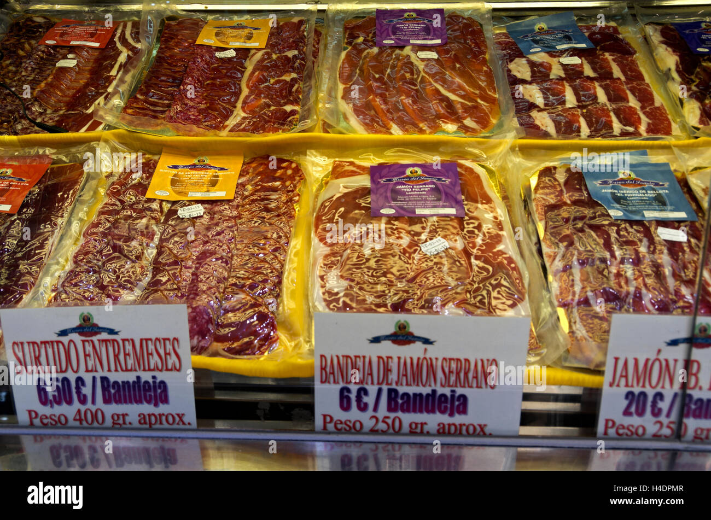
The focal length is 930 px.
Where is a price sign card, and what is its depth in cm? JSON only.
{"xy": [419, 374], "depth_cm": 84.0}
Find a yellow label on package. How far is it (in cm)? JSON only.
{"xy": [194, 176], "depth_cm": 109.2}
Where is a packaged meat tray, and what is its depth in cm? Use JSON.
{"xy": [198, 253], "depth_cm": 100.7}
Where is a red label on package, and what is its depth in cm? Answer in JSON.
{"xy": [79, 34], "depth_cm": 132.1}
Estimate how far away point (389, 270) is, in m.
0.950
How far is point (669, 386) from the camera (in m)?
0.835
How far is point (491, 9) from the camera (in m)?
1.313
